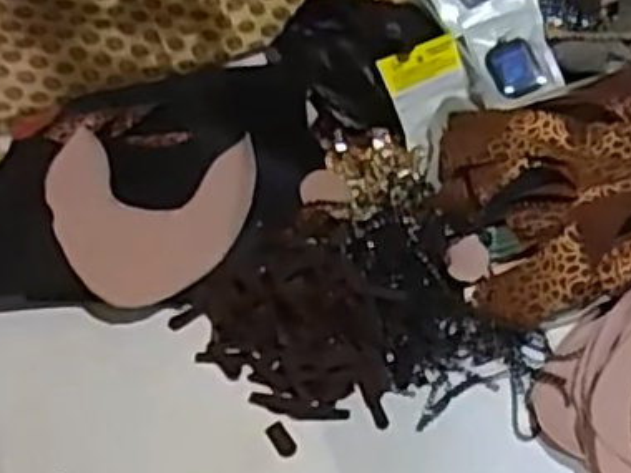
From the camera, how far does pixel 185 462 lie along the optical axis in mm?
701

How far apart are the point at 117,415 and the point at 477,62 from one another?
0.412m

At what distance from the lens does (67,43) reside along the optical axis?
0.959m

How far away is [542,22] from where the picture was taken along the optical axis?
0.843 meters

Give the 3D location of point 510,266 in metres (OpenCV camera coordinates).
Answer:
(0.149, 0.023, 0.734)

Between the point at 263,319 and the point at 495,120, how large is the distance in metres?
0.240

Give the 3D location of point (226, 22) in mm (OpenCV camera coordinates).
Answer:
(-88, -214, 987)

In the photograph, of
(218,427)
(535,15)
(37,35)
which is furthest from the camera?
(37,35)

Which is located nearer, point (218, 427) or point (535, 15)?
point (218, 427)

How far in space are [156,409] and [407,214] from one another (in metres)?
0.242

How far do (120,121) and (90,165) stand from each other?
0.185 ft

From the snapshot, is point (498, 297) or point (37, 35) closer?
point (498, 297)

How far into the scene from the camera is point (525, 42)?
836mm

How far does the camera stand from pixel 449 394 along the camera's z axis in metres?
0.713

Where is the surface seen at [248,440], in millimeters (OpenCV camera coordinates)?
(-48, 147, 704)

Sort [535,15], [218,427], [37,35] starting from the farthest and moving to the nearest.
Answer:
[37,35]
[535,15]
[218,427]

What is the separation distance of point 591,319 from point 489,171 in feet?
0.453

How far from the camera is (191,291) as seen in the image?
0.772 m

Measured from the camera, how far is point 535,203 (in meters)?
0.723

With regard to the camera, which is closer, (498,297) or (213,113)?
(498,297)

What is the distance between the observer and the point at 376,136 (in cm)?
80.6

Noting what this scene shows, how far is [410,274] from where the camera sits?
0.738 metres

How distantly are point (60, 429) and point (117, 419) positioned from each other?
4.0 centimetres
